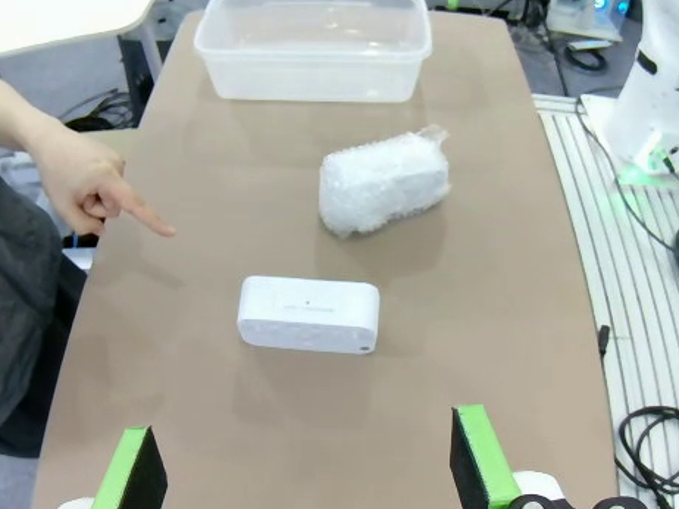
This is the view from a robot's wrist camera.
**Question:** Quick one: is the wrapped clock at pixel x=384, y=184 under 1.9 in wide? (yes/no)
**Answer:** No.

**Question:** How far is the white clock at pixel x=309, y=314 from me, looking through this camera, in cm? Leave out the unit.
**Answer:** 49.5

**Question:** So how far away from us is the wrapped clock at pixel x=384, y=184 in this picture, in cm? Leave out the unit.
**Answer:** 57.2

